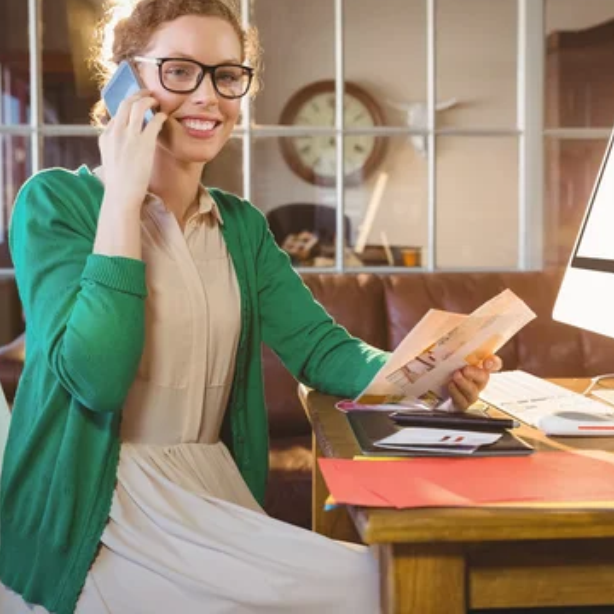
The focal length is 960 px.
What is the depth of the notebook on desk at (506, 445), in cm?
112.6
